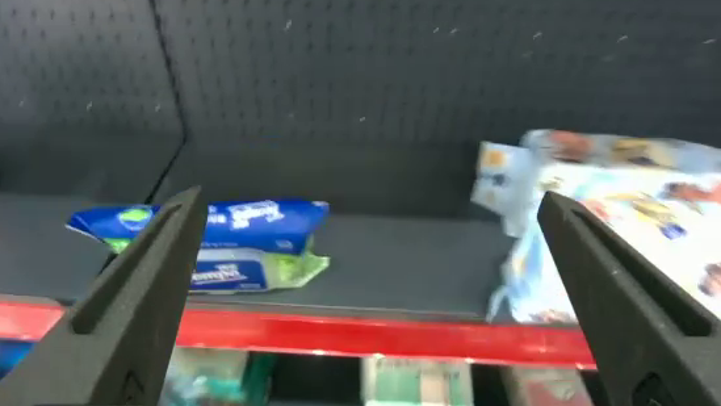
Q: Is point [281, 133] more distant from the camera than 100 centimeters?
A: No
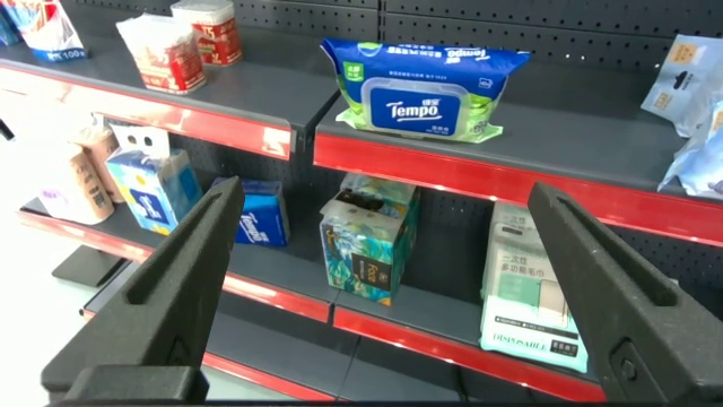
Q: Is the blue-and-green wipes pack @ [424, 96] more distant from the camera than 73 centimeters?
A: No
